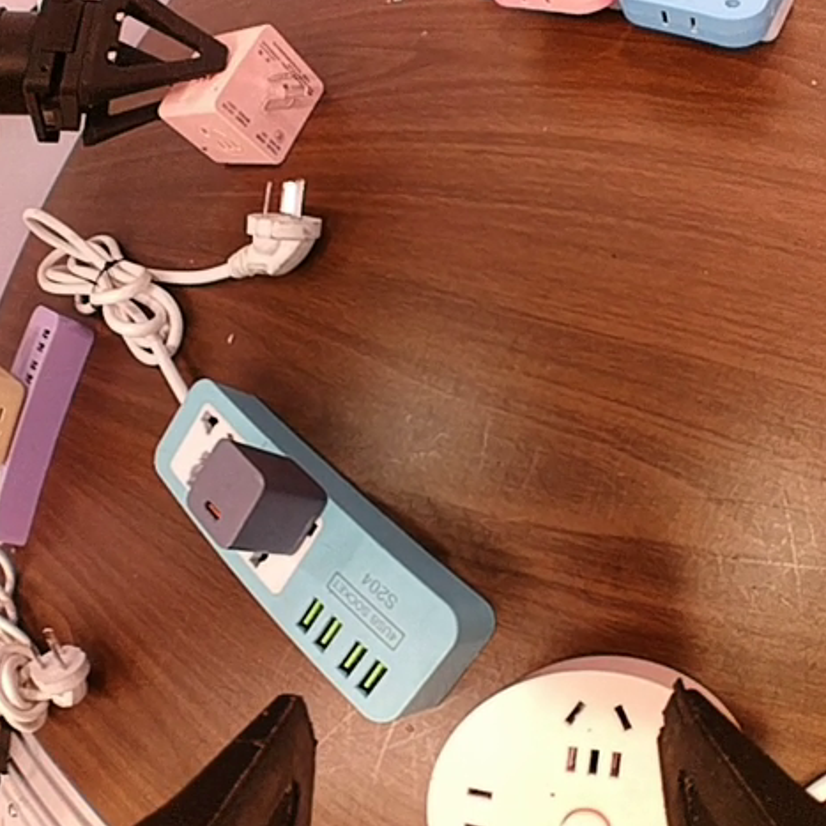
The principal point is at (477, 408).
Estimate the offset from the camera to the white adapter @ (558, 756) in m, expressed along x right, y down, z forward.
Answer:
(0.023, 0.099, 0.150)
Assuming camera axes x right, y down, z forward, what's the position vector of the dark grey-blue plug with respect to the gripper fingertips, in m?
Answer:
(-0.068, -0.027, 0.077)
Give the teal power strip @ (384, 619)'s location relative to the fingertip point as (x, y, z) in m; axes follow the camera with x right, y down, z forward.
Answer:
(-0.031, 0.012, 0.088)
